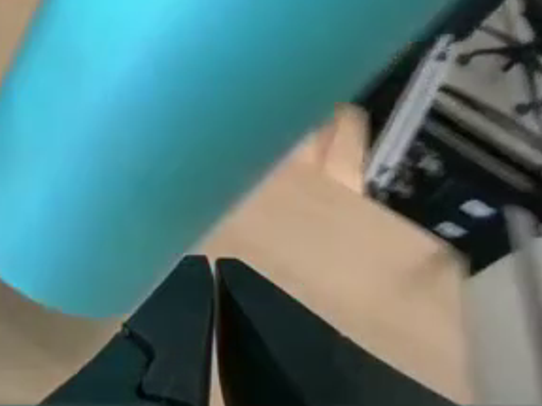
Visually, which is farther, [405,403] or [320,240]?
[320,240]

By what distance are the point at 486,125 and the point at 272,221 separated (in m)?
0.572

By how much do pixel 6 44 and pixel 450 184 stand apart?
54.7 centimetres

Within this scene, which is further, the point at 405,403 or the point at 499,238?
the point at 499,238

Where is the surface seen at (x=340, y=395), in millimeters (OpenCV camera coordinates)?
(6, 19, 62)

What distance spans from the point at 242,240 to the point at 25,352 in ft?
0.299

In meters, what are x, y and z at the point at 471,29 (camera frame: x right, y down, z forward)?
(0.174, -0.155, 0.578)

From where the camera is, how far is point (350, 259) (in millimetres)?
248

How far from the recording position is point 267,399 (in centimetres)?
7.4

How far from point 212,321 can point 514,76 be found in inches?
150.47

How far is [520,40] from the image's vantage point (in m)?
3.523

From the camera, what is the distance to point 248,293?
8.9 centimetres

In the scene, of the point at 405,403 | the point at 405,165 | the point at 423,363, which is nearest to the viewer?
the point at 405,403

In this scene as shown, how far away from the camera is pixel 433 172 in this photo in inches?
26.55

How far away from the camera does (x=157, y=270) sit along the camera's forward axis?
13.5 centimetres

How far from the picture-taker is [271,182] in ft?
0.813

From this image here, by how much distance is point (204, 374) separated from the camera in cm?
6.6

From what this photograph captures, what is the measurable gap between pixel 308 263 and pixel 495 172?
0.499m

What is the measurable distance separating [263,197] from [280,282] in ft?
0.121

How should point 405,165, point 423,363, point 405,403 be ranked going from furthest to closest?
1. point 405,165
2. point 423,363
3. point 405,403

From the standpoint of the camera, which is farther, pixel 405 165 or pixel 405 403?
pixel 405 165

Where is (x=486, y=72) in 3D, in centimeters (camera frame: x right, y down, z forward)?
(111.3, -69.5, 346.2)

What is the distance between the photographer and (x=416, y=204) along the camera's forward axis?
0.696 meters
